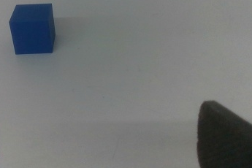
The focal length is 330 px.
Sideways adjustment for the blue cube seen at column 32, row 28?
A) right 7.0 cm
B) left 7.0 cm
B) left 7.0 cm
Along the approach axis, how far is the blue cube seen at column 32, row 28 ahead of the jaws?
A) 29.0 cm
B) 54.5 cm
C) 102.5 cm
A) 29.0 cm
